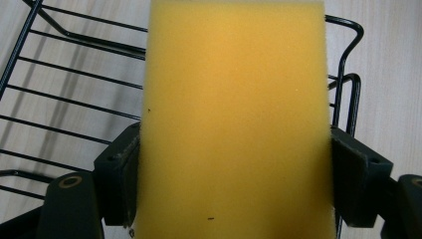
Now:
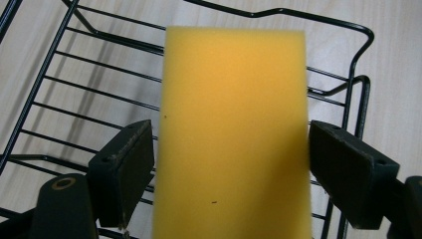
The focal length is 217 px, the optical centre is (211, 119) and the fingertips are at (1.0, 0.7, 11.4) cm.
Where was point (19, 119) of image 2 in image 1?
out of view
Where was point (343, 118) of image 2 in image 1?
[333, 118]
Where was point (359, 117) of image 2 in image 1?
[350, 118]
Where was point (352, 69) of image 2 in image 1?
[342, 66]
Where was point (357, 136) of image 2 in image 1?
[350, 135]
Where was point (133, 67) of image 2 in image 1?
[110, 71]
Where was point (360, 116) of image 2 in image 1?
[351, 117]
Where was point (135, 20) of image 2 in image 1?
[110, 21]
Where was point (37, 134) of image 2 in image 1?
[5, 149]
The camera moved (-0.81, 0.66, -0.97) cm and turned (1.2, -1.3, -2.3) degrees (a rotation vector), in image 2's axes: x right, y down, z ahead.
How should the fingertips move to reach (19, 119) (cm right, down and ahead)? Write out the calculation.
Same point in image 1: out of view, so can't triangulate
Depth ≈ 12.6 cm
Right of the camera ≈ -11.3 cm
Down from the camera ≈ 0.0 cm
From the fingertips = (right, down, depth) - fingertips = (-11.3, 0.0, 12.6) - (1.0, 0.7, 11.4) = (-12.3, -0.7, 1.2) cm
Is that point where the fingertips would close? no
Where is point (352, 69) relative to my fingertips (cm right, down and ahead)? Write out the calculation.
Same point in image 1: (342, 66)
Lens distortion: small
With the camera's turn undone = (342, 66) rotated by (-1.2, 1.3, 2.3) degrees = (350, 76)
Disparity in y = 76 - 69 = 7 px, too small to triangulate
Depth ≈ 14.2 cm
Right of the camera ≈ 9.4 cm
Down from the camera ≈ -3.3 cm
From the fingertips = (right, down, depth) - fingertips = (9.4, -3.3, 14.2) - (1.0, 0.7, 11.4) = (8.4, -4.0, 2.8) cm
Is that point where the fingertips would close? no
